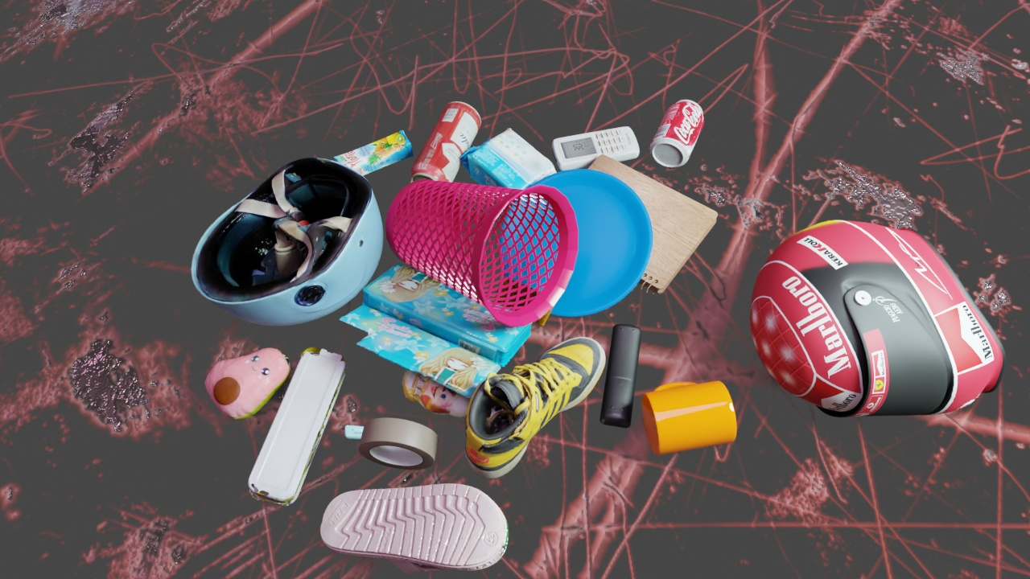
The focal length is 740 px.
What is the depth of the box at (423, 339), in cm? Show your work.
Edge pixels: (364, 288), (511, 358)
Actual span parallel to the image plane ≈ 22.0 cm
Span in the image = √((511 − 364)² + (358 − 288)²) = 163 px
Distance from the camera = focal length × actual span ÷ span in the image = 740 × 22.0 ÷ 163 = 99.9 cm
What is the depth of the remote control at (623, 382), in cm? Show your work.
Edge pixels: (627, 324), (614, 426)
Actual span parallel to the image plane ≈ 13.7 cm
Span in the image = √((627 − 614)² + (426 − 324)²) = 103 px
Distance from the camera = focal length × actual span ÷ span in the image = 740 × 13.7 ÷ 103 = 98.4 cm
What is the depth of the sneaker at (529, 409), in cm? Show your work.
Edge pixels: (469, 462), (595, 340)
Actual span parallel to the image plane ≈ 22.0 cm
Span in the image = √((595 − 469)² + (462 − 340)²) = 175 px
Distance from the camera = focal length × actual span ÷ span in the image = 740 × 22.0 ÷ 175 = 93.0 cm
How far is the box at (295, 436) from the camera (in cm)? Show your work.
Edge pixels: (327, 351), (267, 501)
Actual span parallel to the image plane ≈ 21.2 cm
Span in the image = √((327 − 267)² + (501 − 351)²) = 162 px
Distance from the camera = focal length × actual span ÷ span in the image = 740 × 21.2 ÷ 162 = 96.8 cm
